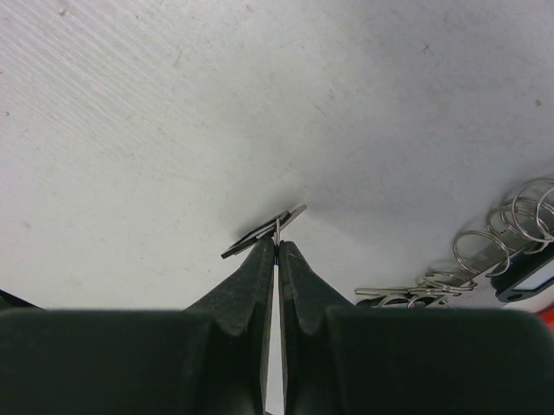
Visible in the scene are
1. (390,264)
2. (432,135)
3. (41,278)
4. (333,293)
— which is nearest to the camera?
(333,293)

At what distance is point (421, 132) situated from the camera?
0.445 ft

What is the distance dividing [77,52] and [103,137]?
36 mm

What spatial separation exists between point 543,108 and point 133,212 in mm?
179

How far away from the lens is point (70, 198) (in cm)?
18.7

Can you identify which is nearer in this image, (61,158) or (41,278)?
(61,158)

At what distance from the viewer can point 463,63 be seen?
0.381 feet

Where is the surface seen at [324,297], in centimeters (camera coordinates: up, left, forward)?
(-2.1, -1.1, 8.7)

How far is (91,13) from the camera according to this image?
4.76 inches

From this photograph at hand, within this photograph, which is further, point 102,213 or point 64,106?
point 102,213

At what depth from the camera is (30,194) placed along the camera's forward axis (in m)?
0.190

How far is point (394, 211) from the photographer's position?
0.544ft

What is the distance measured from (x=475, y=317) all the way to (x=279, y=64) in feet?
0.361

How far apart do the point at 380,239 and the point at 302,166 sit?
57 millimetres

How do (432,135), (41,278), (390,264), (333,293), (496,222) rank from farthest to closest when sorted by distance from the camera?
(41,278) → (390,264) → (496,222) → (432,135) → (333,293)

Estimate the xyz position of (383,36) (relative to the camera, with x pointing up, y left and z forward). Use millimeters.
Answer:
(53, -33, 114)

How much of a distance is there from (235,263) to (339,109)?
11.1cm

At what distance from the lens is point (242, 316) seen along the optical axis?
0.238ft

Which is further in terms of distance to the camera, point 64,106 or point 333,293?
point 64,106

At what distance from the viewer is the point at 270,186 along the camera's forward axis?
16.4 cm

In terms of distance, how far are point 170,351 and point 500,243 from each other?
0.546ft

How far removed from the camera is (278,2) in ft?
0.364

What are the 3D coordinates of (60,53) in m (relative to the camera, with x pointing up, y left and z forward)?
(0.055, 0.077, 0.132)
